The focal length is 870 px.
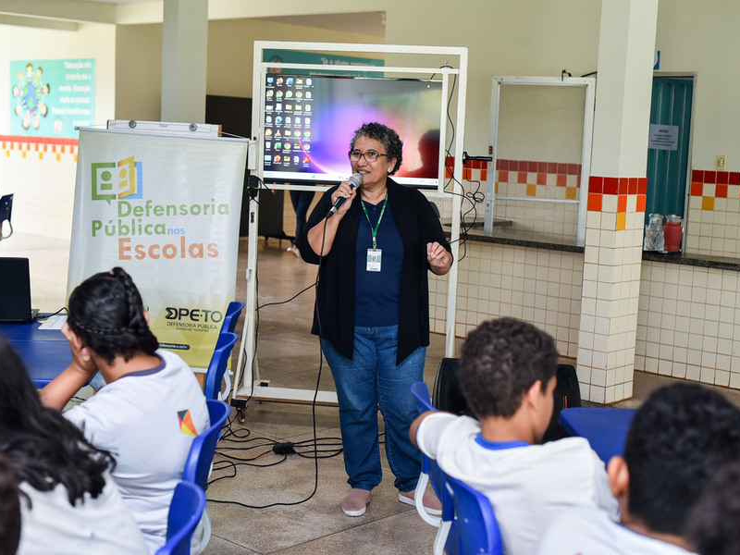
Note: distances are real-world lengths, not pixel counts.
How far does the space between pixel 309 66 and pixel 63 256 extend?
6.60 metres

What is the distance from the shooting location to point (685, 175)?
22.4ft

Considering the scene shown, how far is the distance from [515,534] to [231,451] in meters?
2.52

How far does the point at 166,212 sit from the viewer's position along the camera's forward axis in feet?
13.6

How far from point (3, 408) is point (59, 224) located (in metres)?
10.7

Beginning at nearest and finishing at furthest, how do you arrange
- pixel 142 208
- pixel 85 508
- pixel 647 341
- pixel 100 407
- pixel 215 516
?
pixel 85 508
pixel 100 407
pixel 215 516
pixel 142 208
pixel 647 341

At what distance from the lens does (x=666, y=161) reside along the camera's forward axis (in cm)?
693

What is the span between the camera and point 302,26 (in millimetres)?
11840

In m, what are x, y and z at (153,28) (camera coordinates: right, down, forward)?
(-2.65, -3.05, 10.58)

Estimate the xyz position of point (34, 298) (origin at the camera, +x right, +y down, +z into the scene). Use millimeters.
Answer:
(-2937, 182, 7575)

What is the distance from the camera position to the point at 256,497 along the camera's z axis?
139 inches

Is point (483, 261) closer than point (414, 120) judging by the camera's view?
No

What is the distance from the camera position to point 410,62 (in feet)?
24.5

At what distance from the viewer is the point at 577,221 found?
6823mm

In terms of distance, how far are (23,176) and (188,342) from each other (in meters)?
8.74

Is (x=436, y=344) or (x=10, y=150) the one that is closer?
(x=436, y=344)

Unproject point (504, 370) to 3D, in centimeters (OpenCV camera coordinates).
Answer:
(27, 19, 176)

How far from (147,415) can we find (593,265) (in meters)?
3.70

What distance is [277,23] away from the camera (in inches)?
465

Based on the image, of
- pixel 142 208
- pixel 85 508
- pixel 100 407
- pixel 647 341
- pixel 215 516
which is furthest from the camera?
pixel 647 341

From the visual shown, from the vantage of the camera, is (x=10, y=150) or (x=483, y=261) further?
(x=10, y=150)

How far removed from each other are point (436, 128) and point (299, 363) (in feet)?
7.07

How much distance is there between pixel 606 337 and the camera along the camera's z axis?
16.7 ft
